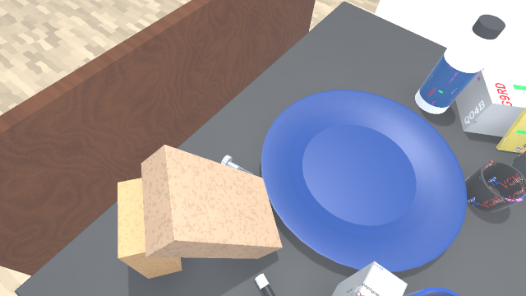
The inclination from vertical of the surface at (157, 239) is 48 deg.
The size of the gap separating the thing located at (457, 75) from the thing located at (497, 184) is 10.6 cm.
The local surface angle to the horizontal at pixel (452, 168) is 13 deg.
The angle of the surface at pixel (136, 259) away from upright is 0 deg.
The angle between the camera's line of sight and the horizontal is 57 deg.
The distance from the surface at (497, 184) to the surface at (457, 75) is 15.1 cm.
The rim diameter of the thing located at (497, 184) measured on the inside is 4.8 cm.
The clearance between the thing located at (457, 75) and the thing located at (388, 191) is 3.4 cm.
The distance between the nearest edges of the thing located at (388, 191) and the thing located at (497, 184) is 0.5 cm.
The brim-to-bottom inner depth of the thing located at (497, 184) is 3.8 cm.
